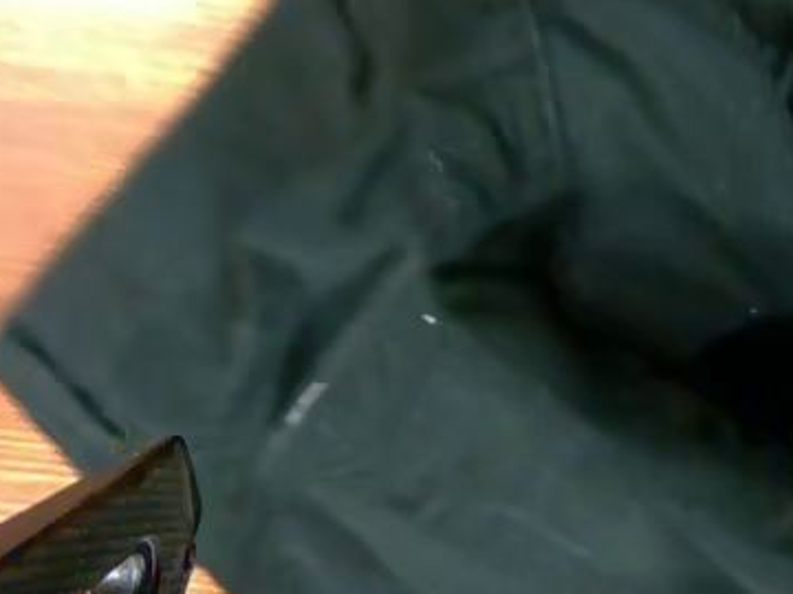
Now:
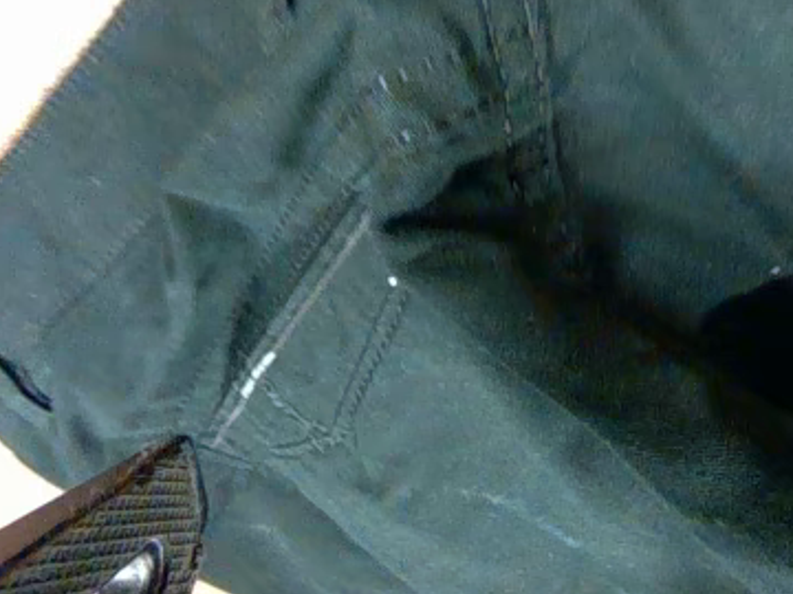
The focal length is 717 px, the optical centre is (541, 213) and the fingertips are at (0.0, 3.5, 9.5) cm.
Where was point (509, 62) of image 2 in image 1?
[533, 145]
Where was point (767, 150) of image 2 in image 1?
[741, 212]
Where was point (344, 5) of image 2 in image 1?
[404, 102]
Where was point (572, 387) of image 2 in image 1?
[583, 407]
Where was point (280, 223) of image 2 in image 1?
[338, 273]
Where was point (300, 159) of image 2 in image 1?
[360, 221]
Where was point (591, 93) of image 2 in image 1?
[597, 168]
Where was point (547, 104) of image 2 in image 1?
[562, 177]
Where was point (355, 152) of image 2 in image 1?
[409, 216]
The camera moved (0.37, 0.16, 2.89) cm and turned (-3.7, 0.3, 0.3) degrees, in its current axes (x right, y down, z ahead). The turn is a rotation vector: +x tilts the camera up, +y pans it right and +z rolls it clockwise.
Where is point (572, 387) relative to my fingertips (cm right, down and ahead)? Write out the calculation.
Same point in image 1: (583, 407)
Lens distortion: small, but there's too little parallax to triangulate reliably
Depth ≈ 14.3 cm
Right of the camera = (x − centre x) × depth ÷ focal length = (572 − 541) × 14.3 ÷ 717 = 0.6 cm
Down from the camera = (y − centre y) × depth ÷ focal length = (387 − 213) × 14.3 ÷ 717 = 3.5 cm
From the fingertips = (right, down, depth) − fingertips = (0.6, 3.5, 14.3) − (0.0, 3.5, 9.5) = (0.6, 0.0, 4.8) cm
If I closed now, would that point be between the fingertips? no
